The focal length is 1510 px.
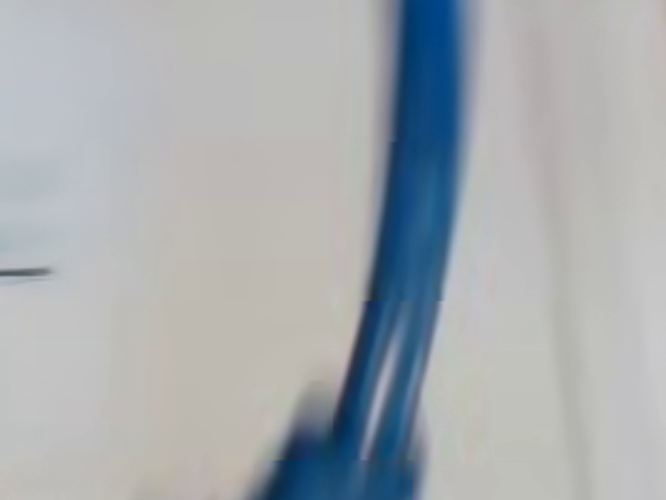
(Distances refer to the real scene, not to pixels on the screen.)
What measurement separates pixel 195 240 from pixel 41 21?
0.930 ft

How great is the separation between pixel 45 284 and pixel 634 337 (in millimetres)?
620

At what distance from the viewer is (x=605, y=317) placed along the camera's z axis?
64.25 inches

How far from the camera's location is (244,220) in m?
1.569

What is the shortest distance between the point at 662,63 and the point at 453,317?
382 mm

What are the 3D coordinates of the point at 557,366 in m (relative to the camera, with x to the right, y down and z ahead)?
(0.233, 0.122, 1.606)

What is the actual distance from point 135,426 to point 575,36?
64.7 cm

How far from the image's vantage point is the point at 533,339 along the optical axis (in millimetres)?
1607

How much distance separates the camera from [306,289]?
156.6 centimetres

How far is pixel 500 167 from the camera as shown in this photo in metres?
1.642

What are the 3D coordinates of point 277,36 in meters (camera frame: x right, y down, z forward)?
(-0.059, -0.228, 1.616)

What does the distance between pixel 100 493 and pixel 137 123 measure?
385mm

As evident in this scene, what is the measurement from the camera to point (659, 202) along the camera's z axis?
5.501 ft

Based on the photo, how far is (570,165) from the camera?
1662mm

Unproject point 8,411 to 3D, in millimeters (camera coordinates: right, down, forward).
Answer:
(-323, 162, 1488)

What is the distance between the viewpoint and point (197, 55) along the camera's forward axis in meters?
1.594

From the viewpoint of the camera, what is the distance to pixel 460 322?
1.592 metres

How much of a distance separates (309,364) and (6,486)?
1.079 ft
